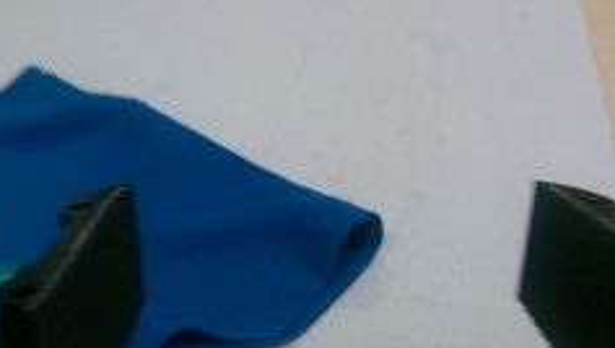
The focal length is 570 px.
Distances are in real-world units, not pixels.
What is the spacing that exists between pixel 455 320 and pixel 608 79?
0.131 meters

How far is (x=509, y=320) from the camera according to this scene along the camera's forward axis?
6.00 inches

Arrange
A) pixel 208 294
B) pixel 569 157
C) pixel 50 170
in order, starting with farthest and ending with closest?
1. pixel 50 170
2. pixel 569 157
3. pixel 208 294

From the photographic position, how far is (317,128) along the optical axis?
231 mm

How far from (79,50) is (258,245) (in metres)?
0.208

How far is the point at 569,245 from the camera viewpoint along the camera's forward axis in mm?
92

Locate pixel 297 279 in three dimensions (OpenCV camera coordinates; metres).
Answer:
(-0.003, 0.032, 0.172)

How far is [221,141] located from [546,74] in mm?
133

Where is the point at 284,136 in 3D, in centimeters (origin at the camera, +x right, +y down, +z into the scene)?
(-1.0, -1.5, 23.1)

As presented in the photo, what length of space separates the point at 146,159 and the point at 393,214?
0.099 meters

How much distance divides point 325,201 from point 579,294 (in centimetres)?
9.9

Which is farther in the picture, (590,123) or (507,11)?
(507,11)

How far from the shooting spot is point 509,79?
0.235m

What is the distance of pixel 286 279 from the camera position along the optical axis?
172mm

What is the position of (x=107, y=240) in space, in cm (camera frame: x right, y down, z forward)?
(-3.2, 1.1, 8.9)

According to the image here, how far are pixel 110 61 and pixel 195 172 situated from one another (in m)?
0.131

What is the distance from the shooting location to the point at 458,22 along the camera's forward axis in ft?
0.906

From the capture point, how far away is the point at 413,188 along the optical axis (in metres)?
0.197

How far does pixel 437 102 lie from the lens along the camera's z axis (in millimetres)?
231

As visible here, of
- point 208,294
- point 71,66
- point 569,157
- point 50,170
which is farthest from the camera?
point 71,66

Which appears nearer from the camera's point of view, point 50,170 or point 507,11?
point 50,170

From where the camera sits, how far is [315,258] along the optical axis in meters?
0.174

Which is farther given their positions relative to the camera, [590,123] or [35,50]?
[35,50]
